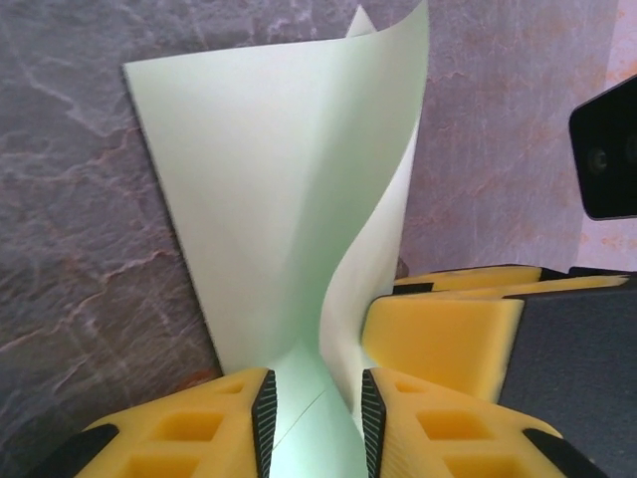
| side shift to align with the paper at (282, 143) | Left 0.9 cm. |
| jaw tips to the paper forward along the tool axis | 2.6 cm. |
| the paper up/down from approach axis (gripper frame) | Up 5.2 cm. |
